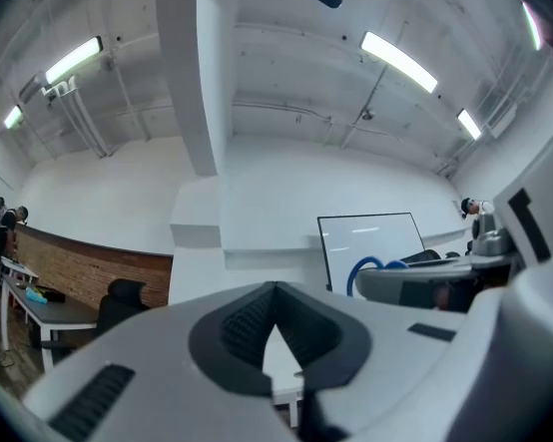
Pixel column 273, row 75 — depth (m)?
1.398 m.

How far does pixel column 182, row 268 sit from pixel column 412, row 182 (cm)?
382.7 cm.

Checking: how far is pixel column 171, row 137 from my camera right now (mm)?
1786 mm.

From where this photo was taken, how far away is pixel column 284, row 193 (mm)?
1595 mm.

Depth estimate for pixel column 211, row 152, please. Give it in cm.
108.7 cm.

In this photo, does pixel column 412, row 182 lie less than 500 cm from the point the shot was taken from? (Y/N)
Y.

